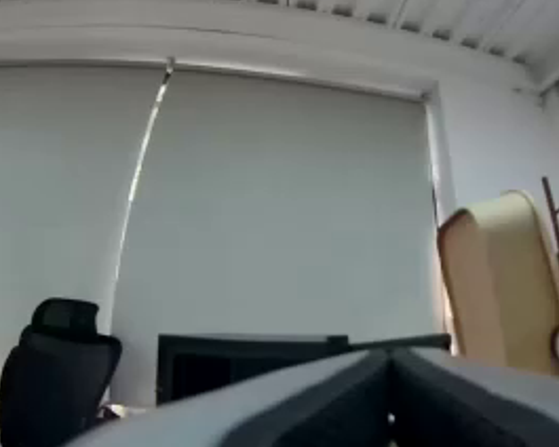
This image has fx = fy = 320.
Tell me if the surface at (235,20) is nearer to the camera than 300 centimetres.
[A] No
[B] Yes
B

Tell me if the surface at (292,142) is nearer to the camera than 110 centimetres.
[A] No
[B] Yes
A

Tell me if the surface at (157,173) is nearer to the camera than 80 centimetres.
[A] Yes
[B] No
B

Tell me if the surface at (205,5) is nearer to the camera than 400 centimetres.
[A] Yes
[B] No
A

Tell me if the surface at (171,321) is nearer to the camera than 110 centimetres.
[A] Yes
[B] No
B

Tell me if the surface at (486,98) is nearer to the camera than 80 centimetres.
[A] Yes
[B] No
B

